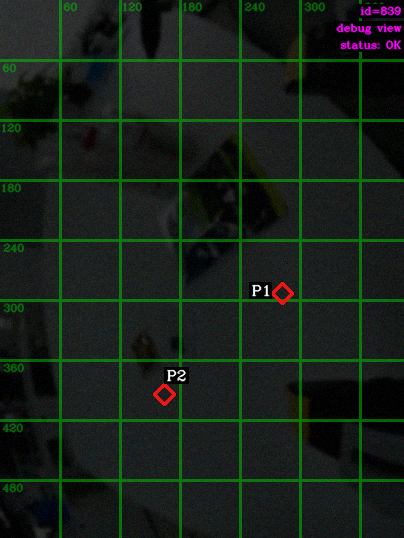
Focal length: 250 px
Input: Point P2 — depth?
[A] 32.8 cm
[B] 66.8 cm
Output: [A]
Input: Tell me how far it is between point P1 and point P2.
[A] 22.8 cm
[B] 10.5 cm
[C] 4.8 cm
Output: [A]
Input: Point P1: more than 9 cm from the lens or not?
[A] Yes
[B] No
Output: [A]
